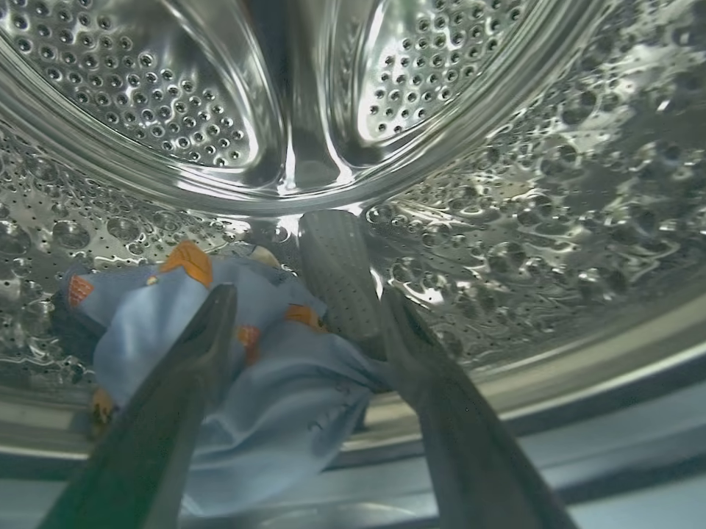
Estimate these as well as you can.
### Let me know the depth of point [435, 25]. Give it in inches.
10.2 inches

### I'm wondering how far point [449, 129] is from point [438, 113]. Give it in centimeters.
1.6 centimeters

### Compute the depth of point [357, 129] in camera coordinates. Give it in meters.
0.311 meters

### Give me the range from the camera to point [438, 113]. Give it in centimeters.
30.1 centimeters

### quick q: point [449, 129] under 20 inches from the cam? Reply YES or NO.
YES

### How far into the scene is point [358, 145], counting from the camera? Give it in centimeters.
32.1 centimeters

